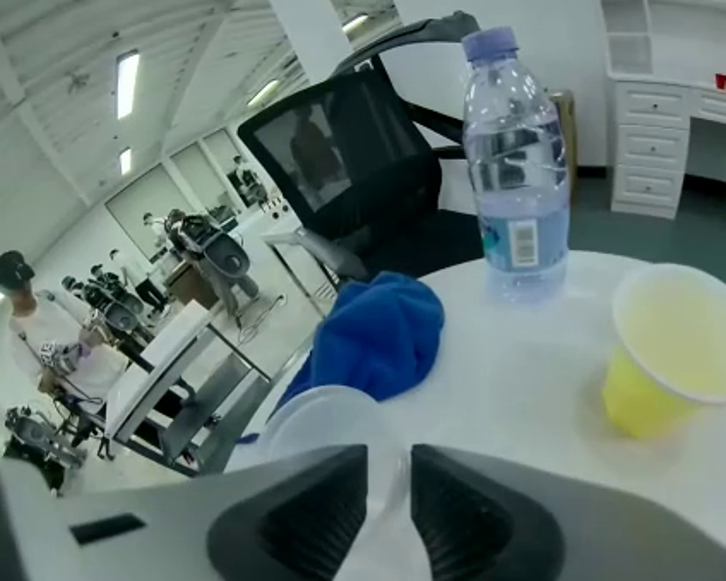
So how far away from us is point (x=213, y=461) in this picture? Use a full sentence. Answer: The distance from the camera to point (x=213, y=461) comes out to 109.8 cm.
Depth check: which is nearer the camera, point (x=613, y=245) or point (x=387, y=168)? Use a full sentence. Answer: Between point (x=613, y=245) and point (x=387, y=168), the one closer to the camera is point (x=387, y=168).
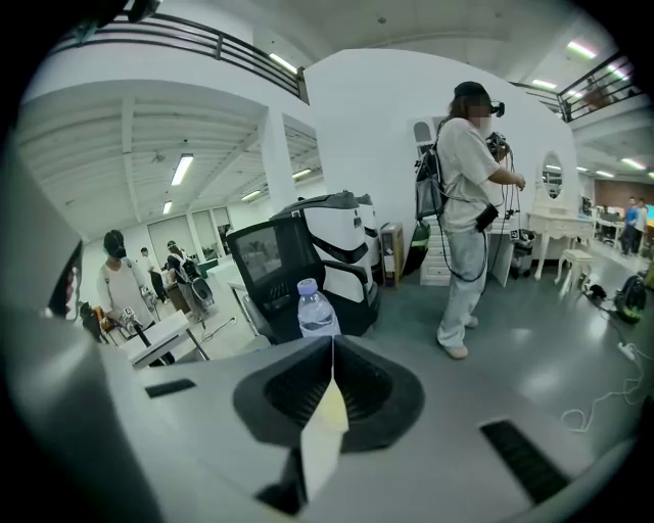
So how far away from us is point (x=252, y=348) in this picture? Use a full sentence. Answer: The distance from the camera to point (x=252, y=348) comes out to 123.7 cm.
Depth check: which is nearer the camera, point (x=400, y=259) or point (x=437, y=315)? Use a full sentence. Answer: Between point (x=400, y=259) and point (x=437, y=315), the one closer to the camera is point (x=437, y=315).
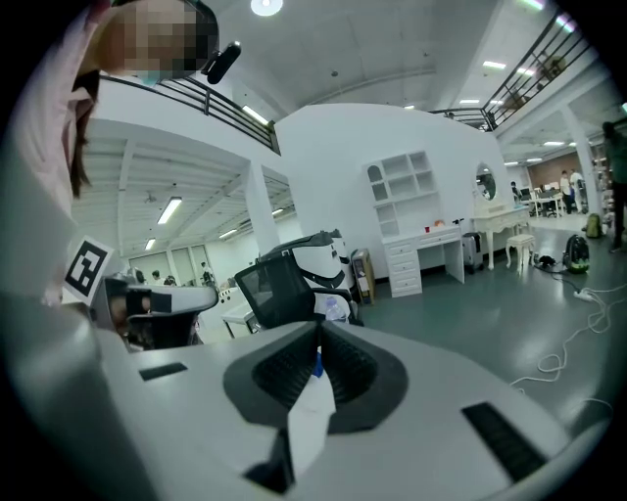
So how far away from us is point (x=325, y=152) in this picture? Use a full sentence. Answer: The distance from the camera to point (x=325, y=152) comes out to 224.4 cm.
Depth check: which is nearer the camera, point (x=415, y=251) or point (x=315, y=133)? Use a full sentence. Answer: Between point (x=415, y=251) and point (x=315, y=133), the one closer to the camera is point (x=415, y=251).
